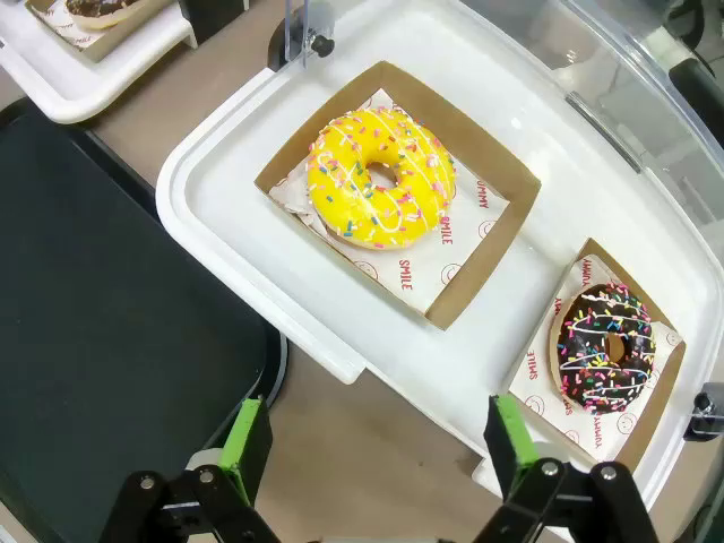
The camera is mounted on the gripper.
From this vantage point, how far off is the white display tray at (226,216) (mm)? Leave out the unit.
248

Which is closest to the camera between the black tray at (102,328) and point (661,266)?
black tray at (102,328)

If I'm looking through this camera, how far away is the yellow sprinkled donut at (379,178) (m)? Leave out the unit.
0.255

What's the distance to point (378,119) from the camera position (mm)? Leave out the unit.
241

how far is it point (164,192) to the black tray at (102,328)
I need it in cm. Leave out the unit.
10.0

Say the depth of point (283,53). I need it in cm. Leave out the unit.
23.4

